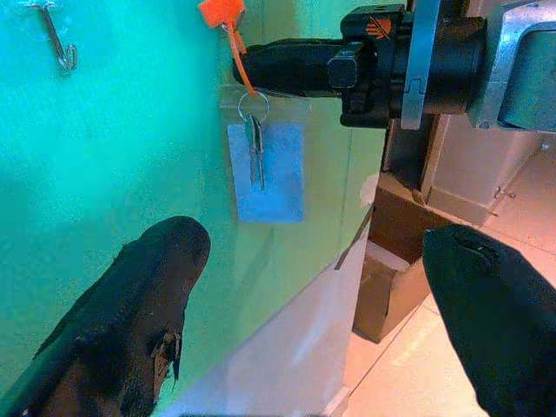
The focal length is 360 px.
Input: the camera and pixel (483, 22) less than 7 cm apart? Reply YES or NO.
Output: NO.
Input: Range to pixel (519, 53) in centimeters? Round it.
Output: 15 cm.
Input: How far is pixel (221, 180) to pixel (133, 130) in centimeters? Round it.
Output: 7 cm.
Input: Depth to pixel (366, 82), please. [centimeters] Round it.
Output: 17 cm.
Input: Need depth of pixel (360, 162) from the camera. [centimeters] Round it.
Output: 39 cm.
